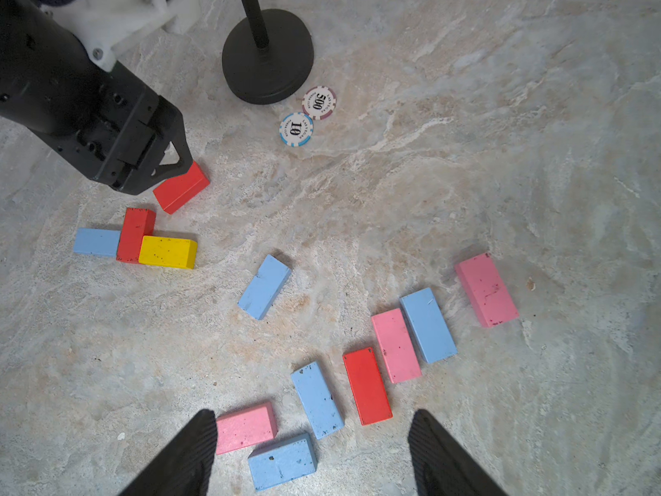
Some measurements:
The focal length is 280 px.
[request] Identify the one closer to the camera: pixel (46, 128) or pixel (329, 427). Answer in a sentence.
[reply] Between pixel (46, 128) and pixel (329, 427), the one that comes first in depth is pixel (46, 128).
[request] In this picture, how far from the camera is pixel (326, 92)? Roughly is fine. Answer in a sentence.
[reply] The distance from the camera to pixel (326, 92) is 34 centimetres.
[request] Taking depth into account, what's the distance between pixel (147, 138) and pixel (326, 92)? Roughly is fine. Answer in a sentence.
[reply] Measured in 3D, the distance from pixel (147, 138) to pixel (326, 92) is 22 centimetres.
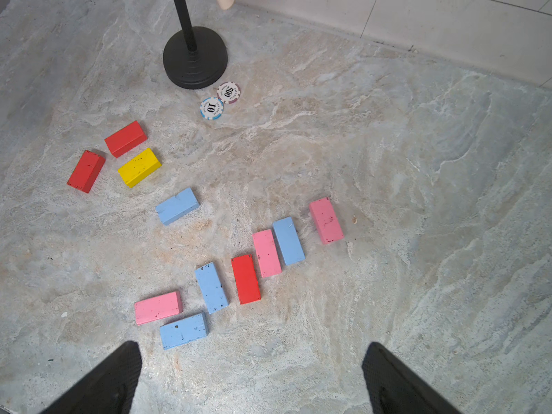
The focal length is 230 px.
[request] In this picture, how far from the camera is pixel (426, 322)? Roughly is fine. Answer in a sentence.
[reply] The distance from the camera to pixel (426, 322) is 33 centimetres.
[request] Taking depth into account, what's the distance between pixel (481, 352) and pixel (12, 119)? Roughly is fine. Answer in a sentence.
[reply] Measured in 3D, the distance from pixel (481, 352) to pixel (12, 119) is 81 centimetres.
